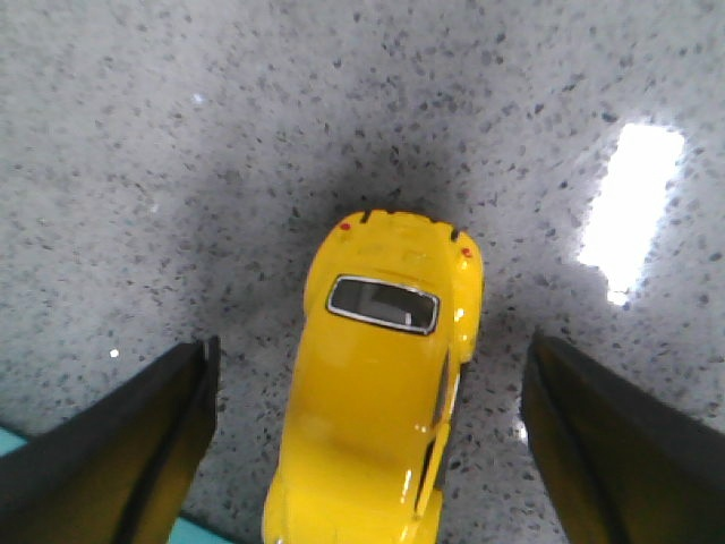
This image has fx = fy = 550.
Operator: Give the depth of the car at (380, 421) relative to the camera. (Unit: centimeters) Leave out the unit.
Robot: 11.4
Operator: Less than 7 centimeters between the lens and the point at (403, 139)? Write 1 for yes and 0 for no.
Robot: 0
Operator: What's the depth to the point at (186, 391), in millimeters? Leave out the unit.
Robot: 99
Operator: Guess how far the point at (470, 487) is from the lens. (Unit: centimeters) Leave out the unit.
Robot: 16.0
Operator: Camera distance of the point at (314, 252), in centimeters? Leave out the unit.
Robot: 16.4
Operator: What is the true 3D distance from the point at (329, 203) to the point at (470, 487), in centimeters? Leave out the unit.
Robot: 9.1
